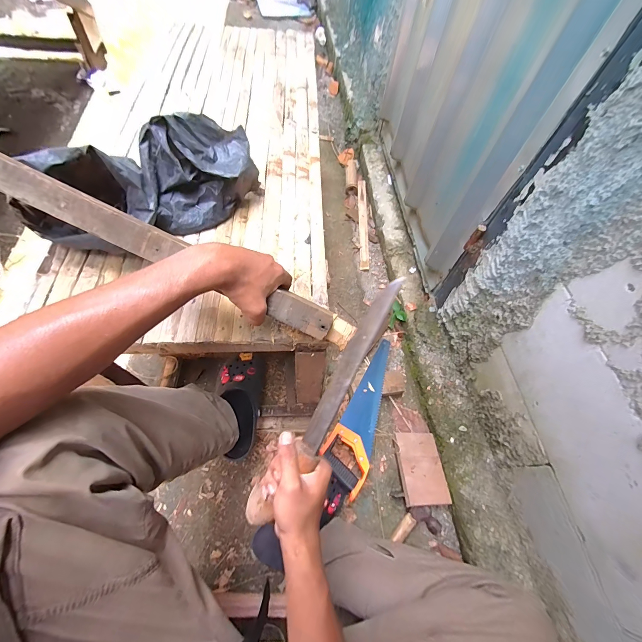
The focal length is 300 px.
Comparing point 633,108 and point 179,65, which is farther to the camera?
point 179,65

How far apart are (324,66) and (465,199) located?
1712 millimetres

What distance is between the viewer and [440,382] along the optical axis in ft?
2.748

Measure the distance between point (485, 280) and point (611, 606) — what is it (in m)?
0.579

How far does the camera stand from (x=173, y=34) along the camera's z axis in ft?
2.930

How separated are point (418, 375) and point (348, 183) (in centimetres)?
86.5

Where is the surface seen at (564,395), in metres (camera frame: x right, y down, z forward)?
(0.423, 0.130, 0.523)

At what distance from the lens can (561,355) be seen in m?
0.520

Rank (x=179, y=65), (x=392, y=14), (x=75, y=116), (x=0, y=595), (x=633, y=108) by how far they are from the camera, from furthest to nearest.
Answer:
1. (x=75, y=116)
2. (x=392, y=14)
3. (x=179, y=65)
4. (x=633, y=108)
5. (x=0, y=595)

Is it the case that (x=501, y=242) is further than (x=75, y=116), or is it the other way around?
(x=75, y=116)

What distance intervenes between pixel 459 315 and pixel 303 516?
640 millimetres

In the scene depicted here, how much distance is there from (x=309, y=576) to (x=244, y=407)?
38.6 centimetres

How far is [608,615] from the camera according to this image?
18.43 inches

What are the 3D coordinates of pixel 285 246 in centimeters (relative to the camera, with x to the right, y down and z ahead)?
(-6.4, -13.4, 54.3)

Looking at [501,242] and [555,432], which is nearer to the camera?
[555,432]

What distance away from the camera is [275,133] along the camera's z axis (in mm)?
702

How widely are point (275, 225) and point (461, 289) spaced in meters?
0.513

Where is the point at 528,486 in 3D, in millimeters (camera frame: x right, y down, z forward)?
(424, 339, 614)

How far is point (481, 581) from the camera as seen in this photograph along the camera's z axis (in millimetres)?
472

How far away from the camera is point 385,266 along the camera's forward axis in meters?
1.114

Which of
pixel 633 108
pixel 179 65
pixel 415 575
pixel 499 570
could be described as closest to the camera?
pixel 633 108

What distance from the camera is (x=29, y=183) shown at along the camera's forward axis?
0.329 metres

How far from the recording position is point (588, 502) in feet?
1.609
